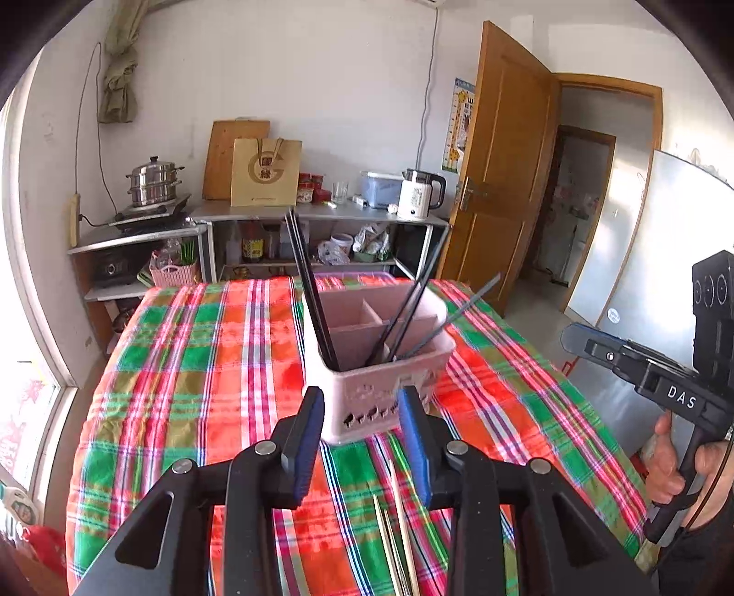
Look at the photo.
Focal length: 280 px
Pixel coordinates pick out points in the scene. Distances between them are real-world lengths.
<question>What is the direct line distance between pixel x=592, y=200 and pixel x=332, y=529? Tell me briefly.</question>
<answer>It comes to 432 cm.</answer>
<question>does pixel x=436, y=467 exceed 10 cm in distance from the camera
Yes or no?</question>
<answer>no</answer>
<question>How distant is pixel x=436, y=467 from pixel x=540, y=220? Tell me briefly.</question>
<answer>That's roughly 356 cm.</answer>
<question>What distance separates pixel x=332, y=529 from the camera? Tell me briefly.</question>
<answer>About 21 cm from the camera.</answer>
<question>I want to know how far pixel x=396, y=101 is from the camera. Tell me briefly.</question>
<answer>Maybe 126 cm.</answer>
<question>In three-dimensional space, how far apart are pixel x=255, y=103 and pixel x=396, y=101? Tell me briefly.</question>
<answer>They're about 79 cm apart.</answer>
<question>What distance is pixel x=592, y=200 from the camera at? Tell me briefly.</question>
<answer>I'd say 260 cm.</answer>
<question>Quick one: depth of pixel x=587, y=314? Tell me briefly.</question>
<answer>Somewhere near 220 cm.</answer>
